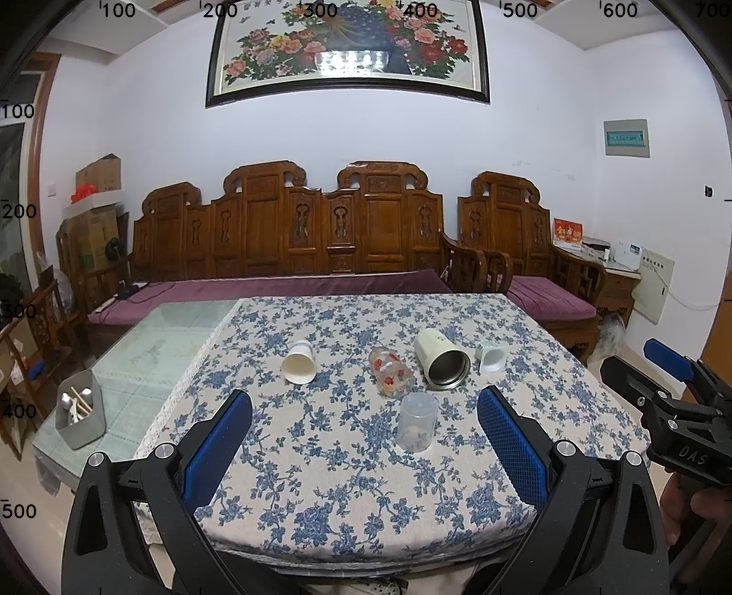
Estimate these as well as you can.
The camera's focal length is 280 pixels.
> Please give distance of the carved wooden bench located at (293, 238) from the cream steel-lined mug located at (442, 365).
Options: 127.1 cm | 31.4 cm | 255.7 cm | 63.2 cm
127.1 cm
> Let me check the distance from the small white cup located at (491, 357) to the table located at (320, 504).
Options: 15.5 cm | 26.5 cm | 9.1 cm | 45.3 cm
45.3 cm
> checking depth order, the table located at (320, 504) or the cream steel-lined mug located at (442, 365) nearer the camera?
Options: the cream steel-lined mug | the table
the table
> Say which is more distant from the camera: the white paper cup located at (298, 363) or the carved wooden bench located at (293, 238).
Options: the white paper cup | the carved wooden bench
the carved wooden bench
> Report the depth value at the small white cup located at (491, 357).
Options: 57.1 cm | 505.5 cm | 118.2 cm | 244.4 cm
57.1 cm
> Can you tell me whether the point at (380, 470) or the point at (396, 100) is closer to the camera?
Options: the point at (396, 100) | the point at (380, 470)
the point at (380, 470)
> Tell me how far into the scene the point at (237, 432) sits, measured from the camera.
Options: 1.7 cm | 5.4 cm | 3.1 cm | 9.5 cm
9.5 cm
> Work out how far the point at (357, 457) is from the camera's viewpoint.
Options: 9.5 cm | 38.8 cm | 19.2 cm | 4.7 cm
38.8 cm
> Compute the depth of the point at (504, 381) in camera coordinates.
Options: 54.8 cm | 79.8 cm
54.8 cm
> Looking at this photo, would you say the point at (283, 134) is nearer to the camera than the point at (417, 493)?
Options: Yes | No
No
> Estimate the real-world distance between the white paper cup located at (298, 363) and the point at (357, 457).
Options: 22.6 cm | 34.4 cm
22.6 cm
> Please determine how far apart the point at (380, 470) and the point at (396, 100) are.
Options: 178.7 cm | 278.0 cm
178.7 cm
